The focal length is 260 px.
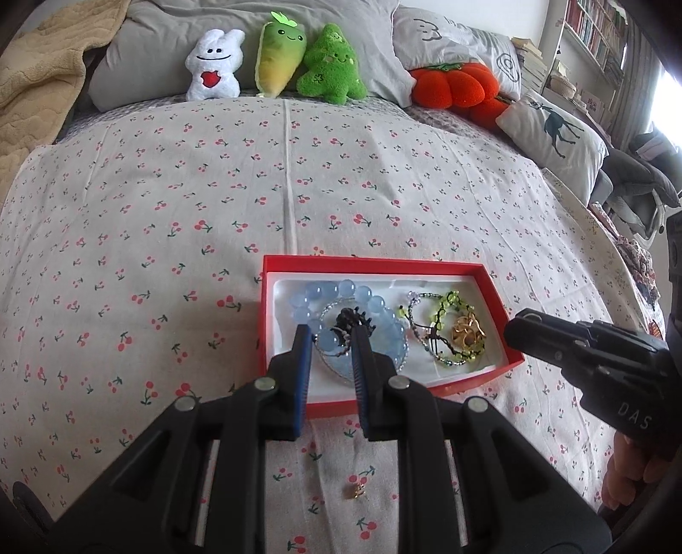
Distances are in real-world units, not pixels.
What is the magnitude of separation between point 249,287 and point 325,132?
0.255 m

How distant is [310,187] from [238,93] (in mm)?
335

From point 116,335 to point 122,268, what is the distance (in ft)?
0.223

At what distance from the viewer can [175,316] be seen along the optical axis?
0.168 meters

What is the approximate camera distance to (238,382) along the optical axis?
0.152 meters

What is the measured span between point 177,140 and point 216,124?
0.060 m

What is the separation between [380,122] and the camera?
14.92 inches

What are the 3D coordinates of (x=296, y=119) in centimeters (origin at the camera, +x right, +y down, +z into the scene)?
(-4.9, -21.6, 33.6)

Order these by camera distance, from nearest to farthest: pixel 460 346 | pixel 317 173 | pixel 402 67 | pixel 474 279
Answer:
1. pixel 460 346
2. pixel 474 279
3. pixel 317 173
4. pixel 402 67

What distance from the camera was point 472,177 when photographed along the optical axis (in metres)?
0.384

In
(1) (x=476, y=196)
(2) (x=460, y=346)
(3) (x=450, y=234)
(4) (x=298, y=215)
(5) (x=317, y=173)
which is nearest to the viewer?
(2) (x=460, y=346)

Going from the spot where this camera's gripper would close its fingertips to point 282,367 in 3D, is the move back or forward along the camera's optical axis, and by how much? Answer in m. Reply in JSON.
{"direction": "back", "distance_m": 0.043}

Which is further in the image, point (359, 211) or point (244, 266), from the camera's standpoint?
point (359, 211)

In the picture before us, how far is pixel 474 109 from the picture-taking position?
0.635 metres

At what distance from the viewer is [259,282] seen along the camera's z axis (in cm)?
20.3

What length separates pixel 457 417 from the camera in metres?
0.062

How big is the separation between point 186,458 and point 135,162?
1.179 feet

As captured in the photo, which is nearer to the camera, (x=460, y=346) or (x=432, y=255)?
(x=460, y=346)

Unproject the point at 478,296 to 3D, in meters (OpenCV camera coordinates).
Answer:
(0.124, 0.024, 0.192)

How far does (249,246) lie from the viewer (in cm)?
22.0

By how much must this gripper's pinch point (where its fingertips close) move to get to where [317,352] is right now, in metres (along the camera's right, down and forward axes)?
(-0.007, 0.013, 0.015)

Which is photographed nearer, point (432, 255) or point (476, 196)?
point (432, 255)

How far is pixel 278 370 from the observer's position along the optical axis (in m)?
0.086

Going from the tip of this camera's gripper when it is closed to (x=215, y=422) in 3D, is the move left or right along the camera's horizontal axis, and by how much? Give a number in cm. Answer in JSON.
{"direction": "left", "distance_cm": 3.2}

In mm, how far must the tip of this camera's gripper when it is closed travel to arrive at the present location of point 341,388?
33

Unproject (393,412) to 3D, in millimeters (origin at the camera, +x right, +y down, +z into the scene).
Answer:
(19, 43, 69)

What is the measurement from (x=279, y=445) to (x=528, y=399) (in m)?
0.221
